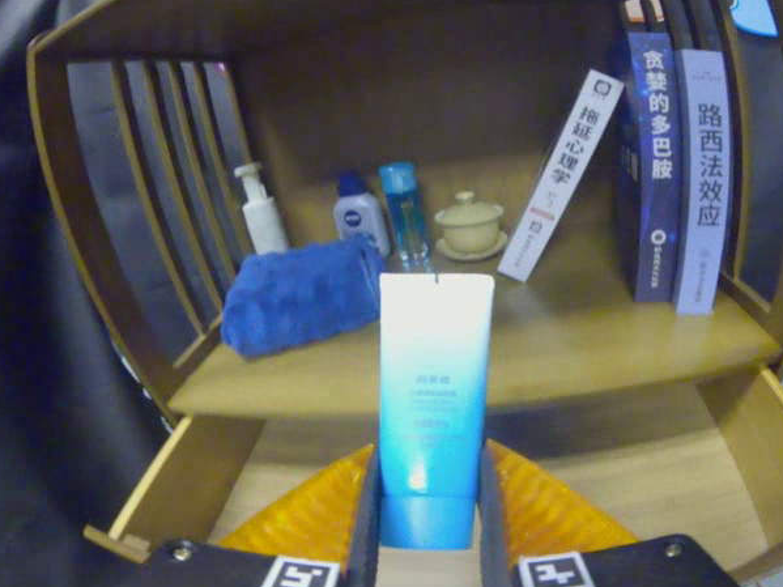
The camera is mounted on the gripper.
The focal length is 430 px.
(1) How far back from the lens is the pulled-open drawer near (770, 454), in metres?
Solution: About 0.24 metres.
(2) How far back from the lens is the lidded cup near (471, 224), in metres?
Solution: About 0.48 metres.
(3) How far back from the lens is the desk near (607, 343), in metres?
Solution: About 0.33 metres.
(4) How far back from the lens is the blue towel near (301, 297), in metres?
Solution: About 0.38 metres.
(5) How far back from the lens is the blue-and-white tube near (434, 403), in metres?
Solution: About 0.13 metres.
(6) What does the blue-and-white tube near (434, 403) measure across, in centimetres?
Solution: About 3 centimetres.
